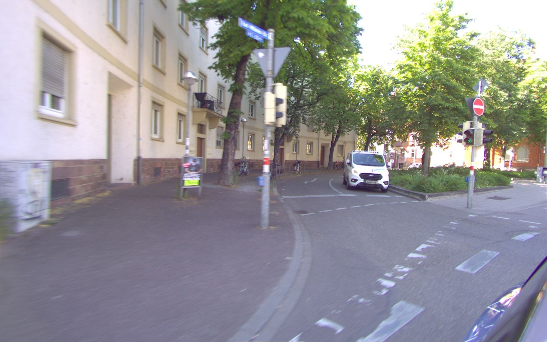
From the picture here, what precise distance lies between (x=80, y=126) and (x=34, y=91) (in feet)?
6.09

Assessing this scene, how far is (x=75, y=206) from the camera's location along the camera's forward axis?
6.33 meters

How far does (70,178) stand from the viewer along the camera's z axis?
650 cm

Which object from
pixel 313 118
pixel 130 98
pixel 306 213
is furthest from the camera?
pixel 313 118

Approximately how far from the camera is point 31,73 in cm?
517

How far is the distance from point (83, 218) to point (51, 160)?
144cm

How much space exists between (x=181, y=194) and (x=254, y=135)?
19.9 m

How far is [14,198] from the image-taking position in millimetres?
4326

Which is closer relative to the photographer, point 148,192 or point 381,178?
point 148,192

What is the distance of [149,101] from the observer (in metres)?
11.9

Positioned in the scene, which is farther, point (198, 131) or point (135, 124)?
point (198, 131)

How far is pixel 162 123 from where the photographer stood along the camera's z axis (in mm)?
13370

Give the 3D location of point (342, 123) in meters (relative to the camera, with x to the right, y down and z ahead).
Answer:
(8.97, -5.28, 34.94)

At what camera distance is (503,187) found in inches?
631

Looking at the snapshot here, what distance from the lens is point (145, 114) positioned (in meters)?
11.6

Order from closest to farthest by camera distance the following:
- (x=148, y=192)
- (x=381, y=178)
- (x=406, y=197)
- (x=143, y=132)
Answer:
(x=148, y=192)
(x=143, y=132)
(x=406, y=197)
(x=381, y=178)

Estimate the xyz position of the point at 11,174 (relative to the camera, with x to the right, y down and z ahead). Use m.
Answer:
(-3.93, 0.10, 4.31)

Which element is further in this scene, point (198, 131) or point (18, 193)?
point (198, 131)

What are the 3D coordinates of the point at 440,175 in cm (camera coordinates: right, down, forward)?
(878, 37, 1454)

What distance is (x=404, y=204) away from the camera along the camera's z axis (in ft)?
33.4

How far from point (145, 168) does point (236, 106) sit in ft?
14.7

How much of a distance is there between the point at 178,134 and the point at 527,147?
2186 inches

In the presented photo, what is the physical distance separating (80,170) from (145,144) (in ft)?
15.7
